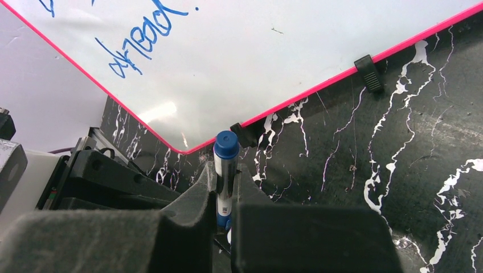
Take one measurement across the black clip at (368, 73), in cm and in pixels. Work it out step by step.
Actual span ≈ 3.2 cm
Edges: (361, 58), (377, 91)
Span in the image = √((377 - 361)² + (91 - 58)²) = 37 px
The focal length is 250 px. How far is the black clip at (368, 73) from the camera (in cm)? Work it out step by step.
Depth = focal length × actual span / span in the image = 250 × 3.2 / 37 = 21.6 cm
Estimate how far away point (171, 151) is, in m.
0.44
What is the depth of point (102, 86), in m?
0.32
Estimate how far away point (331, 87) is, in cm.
25.8
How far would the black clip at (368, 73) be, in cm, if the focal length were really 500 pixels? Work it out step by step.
Depth = focal length × actual span / span in the image = 500 × 3.2 / 37 = 43.2 cm
